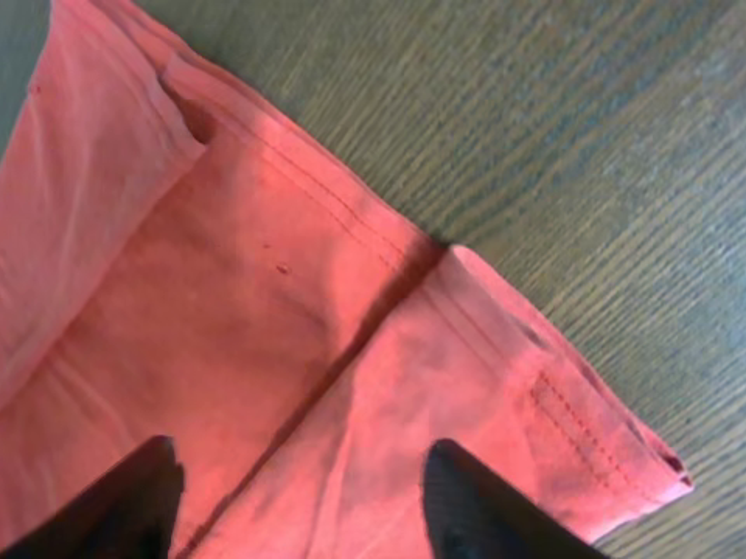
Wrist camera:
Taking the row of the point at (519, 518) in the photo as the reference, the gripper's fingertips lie above it.
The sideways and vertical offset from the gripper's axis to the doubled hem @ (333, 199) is 1 centimeter to the right and 2 centimeters up.
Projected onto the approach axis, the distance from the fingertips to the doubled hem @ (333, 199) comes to 10 centimeters.
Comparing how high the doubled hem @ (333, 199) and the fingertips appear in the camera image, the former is higher.
